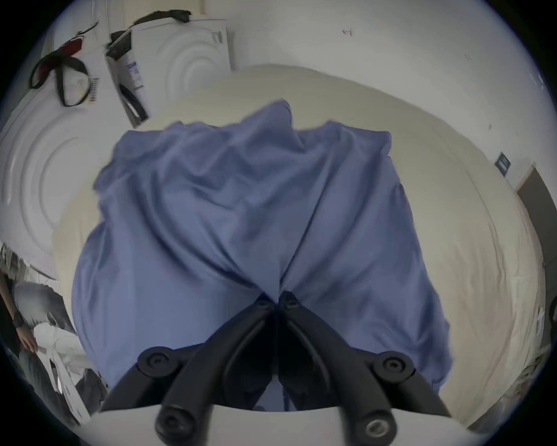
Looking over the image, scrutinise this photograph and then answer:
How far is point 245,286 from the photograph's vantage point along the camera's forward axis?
0.127 m

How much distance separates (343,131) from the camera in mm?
205

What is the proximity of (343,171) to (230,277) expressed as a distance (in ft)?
0.507

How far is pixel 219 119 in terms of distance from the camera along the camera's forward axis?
9.78 inches

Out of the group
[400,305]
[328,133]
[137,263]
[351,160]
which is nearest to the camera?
[400,305]

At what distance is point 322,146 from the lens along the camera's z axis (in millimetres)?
192

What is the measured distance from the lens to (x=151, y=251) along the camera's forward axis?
13.5cm

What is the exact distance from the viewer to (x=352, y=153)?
0.605ft

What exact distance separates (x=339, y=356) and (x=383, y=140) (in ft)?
0.877

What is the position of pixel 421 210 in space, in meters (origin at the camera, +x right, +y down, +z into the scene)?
(0.159, -0.014, 0.144)

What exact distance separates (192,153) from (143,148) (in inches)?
5.27

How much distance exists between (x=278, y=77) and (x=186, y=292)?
628 millimetres

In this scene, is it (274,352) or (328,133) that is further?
(328,133)

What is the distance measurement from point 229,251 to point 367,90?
26.54 inches

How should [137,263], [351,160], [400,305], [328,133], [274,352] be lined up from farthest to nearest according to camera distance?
1. [328,133]
2. [351,160]
3. [137,263]
4. [400,305]
5. [274,352]

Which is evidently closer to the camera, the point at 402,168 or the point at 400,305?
the point at 400,305

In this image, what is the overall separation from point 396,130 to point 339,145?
0.562ft

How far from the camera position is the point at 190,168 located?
17.5 centimetres

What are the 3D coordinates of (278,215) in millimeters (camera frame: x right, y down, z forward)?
(0, -7, 150)

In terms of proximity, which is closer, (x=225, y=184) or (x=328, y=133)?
(x=225, y=184)

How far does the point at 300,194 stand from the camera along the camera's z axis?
15.9 centimetres

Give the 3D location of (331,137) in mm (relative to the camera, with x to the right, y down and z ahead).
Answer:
(71, -115, 203)

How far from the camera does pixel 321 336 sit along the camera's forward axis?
0.201ft
